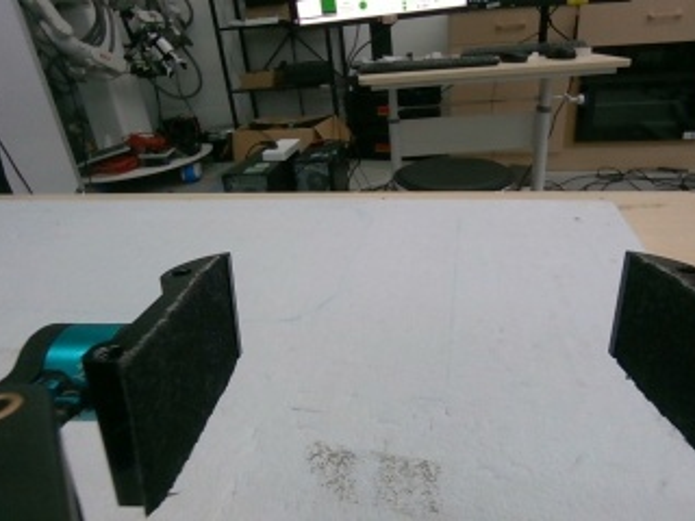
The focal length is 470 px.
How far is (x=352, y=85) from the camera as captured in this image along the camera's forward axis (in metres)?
2.820

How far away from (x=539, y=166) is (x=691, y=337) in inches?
74.77

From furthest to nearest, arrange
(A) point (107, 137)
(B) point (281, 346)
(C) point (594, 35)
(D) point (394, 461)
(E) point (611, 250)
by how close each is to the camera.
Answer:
1. (A) point (107, 137)
2. (C) point (594, 35)
3. (E) point (611, 250)
4. (B) point (281, 346)
5. (D) point (394, 461)

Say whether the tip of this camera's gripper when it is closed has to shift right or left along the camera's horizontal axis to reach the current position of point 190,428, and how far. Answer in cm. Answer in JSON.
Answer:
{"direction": "left", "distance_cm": 4.2}

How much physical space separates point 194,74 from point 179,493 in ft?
12.012

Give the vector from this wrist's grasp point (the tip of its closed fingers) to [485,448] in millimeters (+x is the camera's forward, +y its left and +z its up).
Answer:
(74, -40, -69)

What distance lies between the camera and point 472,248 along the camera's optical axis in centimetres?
34.6

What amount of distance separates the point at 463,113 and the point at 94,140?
221.0 centimetres

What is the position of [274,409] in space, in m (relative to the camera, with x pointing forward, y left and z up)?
(0.218, 0.033, -0.068)

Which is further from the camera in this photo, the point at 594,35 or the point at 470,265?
the point at 594,35

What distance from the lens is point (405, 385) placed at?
0.223m

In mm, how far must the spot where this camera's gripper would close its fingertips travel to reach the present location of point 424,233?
272

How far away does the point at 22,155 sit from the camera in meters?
2.121

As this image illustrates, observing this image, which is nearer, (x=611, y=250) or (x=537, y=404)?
(x=537, y=404)

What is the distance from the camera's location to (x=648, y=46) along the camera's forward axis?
7.240 ft

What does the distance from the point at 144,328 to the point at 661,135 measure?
9.630 ft

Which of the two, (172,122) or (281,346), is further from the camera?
(172,122)

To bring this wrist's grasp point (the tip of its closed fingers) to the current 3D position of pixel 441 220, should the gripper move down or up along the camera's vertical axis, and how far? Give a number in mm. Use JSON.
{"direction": "up", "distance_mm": 41}

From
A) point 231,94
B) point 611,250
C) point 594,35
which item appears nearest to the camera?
point 611,250

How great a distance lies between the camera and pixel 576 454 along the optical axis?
17.8 cm

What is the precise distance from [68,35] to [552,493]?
2946mm

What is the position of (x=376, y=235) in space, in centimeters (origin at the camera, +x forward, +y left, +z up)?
(38.4, -2.4, 2.0)

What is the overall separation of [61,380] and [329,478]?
5.26 inches

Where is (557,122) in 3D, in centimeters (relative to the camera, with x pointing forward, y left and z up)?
(245.6, -112.3, 73.9)

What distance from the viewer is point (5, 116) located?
204.1cm

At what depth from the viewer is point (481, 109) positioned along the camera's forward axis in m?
2.495

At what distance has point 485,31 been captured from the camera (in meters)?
2.330
